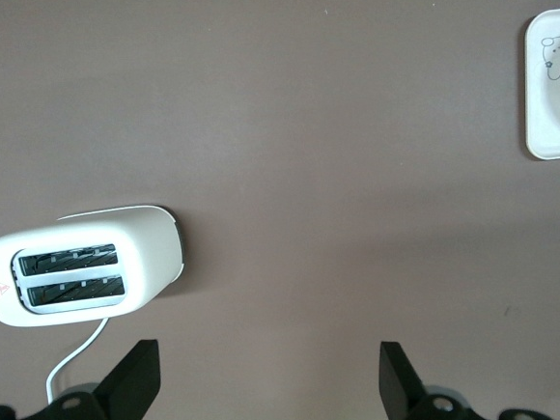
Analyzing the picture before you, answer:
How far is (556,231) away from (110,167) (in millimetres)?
744

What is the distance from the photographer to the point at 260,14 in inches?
22.94

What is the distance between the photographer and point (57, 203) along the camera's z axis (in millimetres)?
633

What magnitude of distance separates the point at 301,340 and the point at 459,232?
32.3 centimetres

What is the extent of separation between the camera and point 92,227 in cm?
47.6

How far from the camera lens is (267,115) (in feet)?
1.97

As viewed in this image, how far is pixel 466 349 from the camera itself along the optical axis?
2.071 ft

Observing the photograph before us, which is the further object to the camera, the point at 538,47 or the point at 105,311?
the point at 538,47

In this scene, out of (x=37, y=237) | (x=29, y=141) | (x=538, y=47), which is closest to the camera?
(x=37, y=237)

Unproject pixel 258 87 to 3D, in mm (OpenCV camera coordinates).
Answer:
(-34, -192, 596)

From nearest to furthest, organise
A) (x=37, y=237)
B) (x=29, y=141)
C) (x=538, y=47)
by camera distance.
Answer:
(x=37, y=237)
(x=538, y=47)
(x=29, y=141)

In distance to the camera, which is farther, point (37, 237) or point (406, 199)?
point (406, 199)

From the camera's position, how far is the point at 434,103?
58.7 cm

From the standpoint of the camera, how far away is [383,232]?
0.61m

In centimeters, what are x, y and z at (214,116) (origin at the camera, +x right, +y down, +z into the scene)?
(-10.3, -14.9, 60.4)

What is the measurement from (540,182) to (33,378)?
0.94m

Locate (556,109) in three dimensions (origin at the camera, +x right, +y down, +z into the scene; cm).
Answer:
(43.5, -15.8, 57.4)

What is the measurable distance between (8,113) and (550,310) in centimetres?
96.1

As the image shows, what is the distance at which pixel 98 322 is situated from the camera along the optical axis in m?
0.65

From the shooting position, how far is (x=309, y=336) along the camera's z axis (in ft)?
2.10

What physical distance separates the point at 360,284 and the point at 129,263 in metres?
0.36

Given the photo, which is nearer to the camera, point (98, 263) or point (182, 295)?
point (98, 263)

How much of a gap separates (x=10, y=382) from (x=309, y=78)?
747 mm
